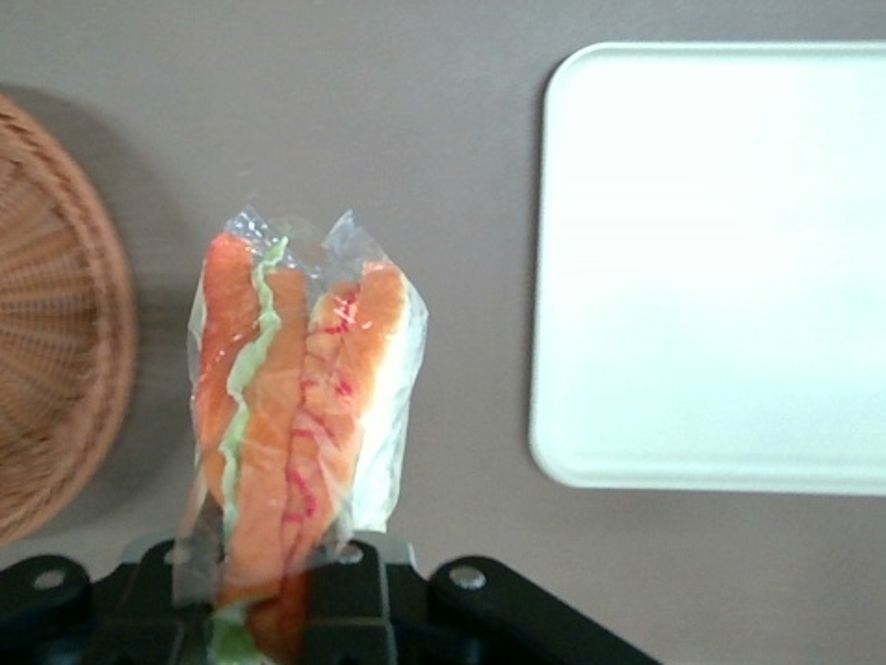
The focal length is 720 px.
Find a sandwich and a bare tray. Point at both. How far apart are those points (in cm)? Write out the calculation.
Sandwich: pixel (298, 407), depth ≈ 12.9 cm
Bare tray: pixel (742, 260), depth ≈ 42.8 cm
Offset across the image ≈ 25.1 cm
Depth offset = 42.8 − 12.9 = 29.9 cm
Distance = √(offset across the image² + depth offset²) = √(25.1² + 29.9²) = 39.0 cm
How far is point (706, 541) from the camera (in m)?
0.454
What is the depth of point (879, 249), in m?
0.424
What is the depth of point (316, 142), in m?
0.437
